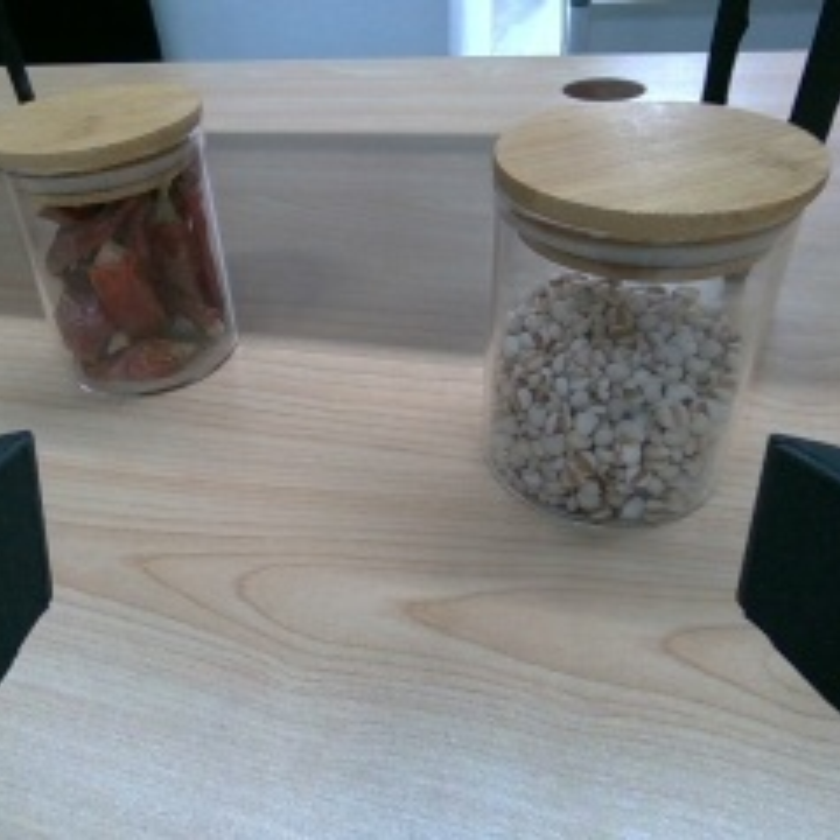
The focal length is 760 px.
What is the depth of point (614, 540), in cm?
19.3
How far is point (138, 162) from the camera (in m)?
0.22
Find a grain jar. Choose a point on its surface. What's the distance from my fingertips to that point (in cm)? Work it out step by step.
Where the fingertips would meet: at (384, 465), depth ≈ 11.2 cm
Grain jar: at (631, 330), depth ≈ 16.8 cm
Ahead = object depth - fingertip depth = 16.8 - 11.2 = 5.6 cm
Right of the fingertips ≈ 5.9 cm
Down from the fingertips ≈ -2.6 cm
Straight-line distance = √(ahead² + right² + down²) = √(5.6² + 5.9² + (-2.6)²) = 8.5 cm
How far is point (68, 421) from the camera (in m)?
0.26
